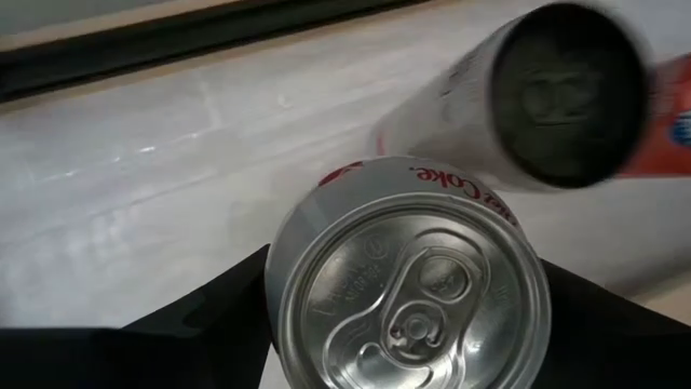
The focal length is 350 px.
The z-distance from the camera to the silver Diet Coke can seen at <405, 286> is 2.8 in.
